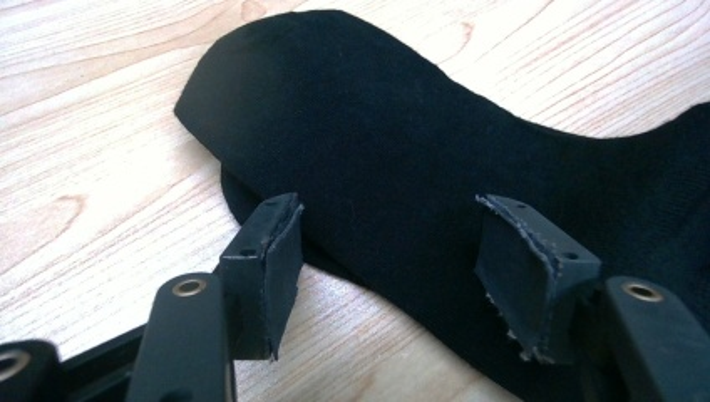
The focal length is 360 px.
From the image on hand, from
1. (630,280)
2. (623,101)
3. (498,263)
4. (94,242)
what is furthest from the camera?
(623,101)

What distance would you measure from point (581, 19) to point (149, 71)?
192 mm

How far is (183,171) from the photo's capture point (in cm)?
12.1

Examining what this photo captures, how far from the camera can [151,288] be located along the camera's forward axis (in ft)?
0.336

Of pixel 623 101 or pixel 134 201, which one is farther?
pixel 623 101

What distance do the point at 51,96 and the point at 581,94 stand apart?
0.674 feet

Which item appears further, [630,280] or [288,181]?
[288,181]

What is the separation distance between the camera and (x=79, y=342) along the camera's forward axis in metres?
0.095

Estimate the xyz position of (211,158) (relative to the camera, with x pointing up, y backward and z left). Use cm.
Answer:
(1.3, -11.3, 4.4)

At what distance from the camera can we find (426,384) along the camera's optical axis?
0.307ft

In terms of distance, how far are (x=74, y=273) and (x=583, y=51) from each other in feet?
0.682

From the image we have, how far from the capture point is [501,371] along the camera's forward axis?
80 millimetres

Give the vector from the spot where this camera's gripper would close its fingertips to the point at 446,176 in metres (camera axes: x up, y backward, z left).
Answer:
(0.014, 0.008, -0.016)

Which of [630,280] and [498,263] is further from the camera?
[498,263]

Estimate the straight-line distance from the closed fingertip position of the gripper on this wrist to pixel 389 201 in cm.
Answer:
1.4

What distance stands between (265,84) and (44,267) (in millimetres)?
85

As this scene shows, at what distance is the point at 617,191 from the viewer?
101 millimetres

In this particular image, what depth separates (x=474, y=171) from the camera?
10.7cm

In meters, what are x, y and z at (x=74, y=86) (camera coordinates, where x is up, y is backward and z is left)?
(0.044, -0.137, 0.107)

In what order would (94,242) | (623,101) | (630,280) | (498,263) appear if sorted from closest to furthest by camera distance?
1. (630,280)
2. (498,263)
3. (94,242)
4. (623,101)

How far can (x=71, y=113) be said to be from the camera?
0.131 meters

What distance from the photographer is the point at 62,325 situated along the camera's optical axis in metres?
0.097

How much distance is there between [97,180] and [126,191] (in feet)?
0.038

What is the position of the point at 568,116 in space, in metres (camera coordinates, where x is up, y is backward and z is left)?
(0.033, -0.139, -0.083)

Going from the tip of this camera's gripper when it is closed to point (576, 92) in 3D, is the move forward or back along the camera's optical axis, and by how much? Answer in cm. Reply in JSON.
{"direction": "forward", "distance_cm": 3.3}

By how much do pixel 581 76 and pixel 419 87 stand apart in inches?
3.04

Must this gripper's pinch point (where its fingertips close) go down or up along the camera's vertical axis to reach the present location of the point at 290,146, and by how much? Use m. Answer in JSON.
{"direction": "up", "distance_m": 0.023}
